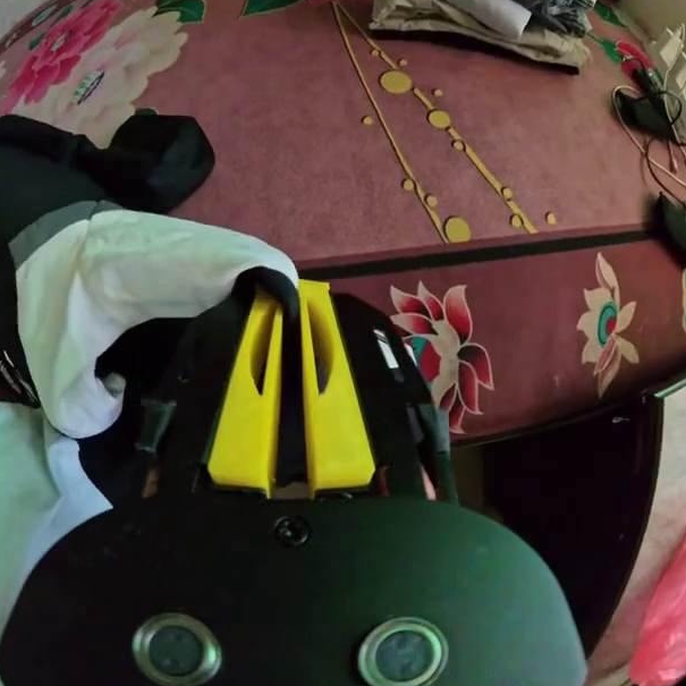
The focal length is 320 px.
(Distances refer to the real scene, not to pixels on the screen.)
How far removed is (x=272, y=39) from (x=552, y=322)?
69.8 centimetres

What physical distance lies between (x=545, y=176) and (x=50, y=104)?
1.174 m

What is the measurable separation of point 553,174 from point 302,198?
389 millimetres

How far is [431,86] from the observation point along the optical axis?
1.322ft

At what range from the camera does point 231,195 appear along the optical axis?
409 millimetres

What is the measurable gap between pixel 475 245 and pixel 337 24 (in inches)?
20.33

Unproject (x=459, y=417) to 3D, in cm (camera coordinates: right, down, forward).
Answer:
(14.9, 9.7, 39.7)

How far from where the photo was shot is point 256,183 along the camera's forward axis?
0.408 metres

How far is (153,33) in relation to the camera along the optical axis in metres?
0.448

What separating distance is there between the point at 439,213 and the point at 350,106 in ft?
0.739

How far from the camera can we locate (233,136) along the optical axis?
0.415 meters

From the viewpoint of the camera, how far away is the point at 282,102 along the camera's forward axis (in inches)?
16.37

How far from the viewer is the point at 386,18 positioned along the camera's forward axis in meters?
0.370

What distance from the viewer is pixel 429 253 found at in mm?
394

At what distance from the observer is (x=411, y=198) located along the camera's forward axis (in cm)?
39.7

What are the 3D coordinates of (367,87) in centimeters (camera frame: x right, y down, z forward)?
(5.7, -40.3, 40.9)

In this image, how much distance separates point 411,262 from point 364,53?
39.9 cm

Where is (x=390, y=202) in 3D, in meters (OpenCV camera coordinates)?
(0.068, -0.184, 0.398)
